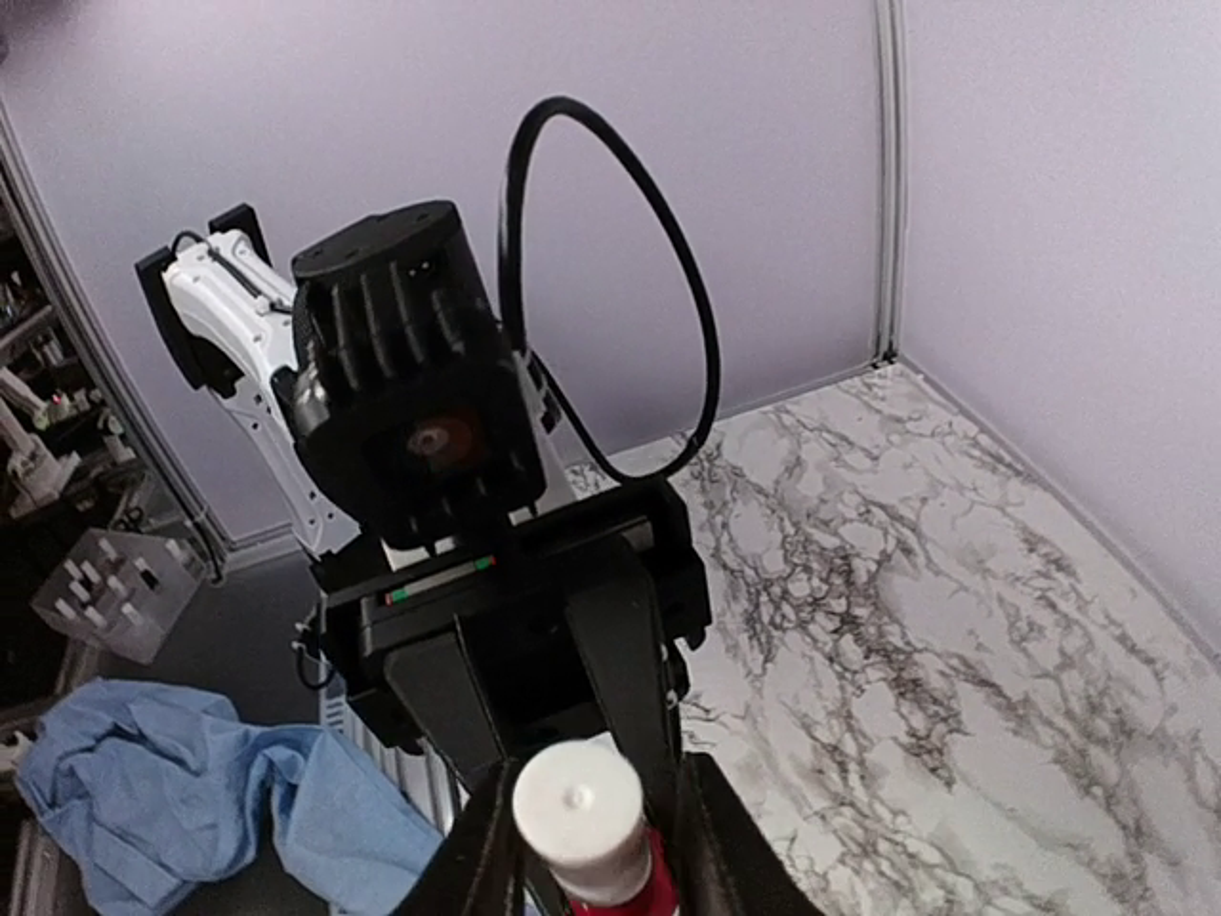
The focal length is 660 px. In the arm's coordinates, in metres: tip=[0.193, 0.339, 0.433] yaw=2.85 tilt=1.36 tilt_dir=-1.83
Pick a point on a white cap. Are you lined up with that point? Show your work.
White cap: at (582, 819)
Spot straight below the gripper: below the image
Gap right in the image ≈ 0.001 m
Gap up in the image ≈ -0.015 m, after correcting for the viewing angle (in raw pixels, the point is above the landing spot)
Image right, in the arm's axes = (cos(yaw), sin(yaw)) = (cos(2.85), sin(2.85)) = (-0.958, 0.287)
Image up, in the arm's axes = (-sin(yaw), cos(yaw)) = (-0.287, -0.958)
Move = gap right × image right + gap up × image up = 0.001 × (-0.958, 0.287) + (-0.015) × (-0.287, -0.958) = (0.003, 0.015) m
New position = tip + move = (0.193, 0.339) + (0.003, 0.015) = (0.196, 0.354) m
Distance to move = √(0.003² + 0.015²) = 0.015 m
Lined up (within 0.02 m)? 0.015 < 0.02, so yes
